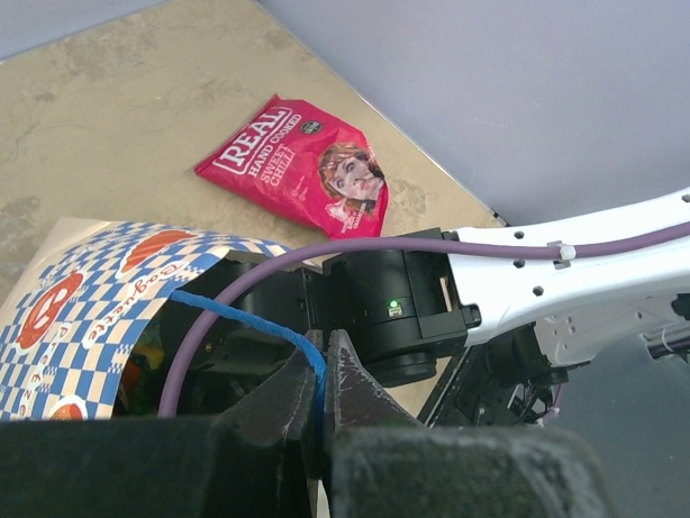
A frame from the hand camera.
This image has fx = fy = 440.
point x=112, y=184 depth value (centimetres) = 54.6
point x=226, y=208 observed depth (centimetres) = 58.9
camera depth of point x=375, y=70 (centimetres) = 78.7
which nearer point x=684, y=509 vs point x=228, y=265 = point x=228, y=265
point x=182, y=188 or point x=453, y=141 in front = point x=182, y=188
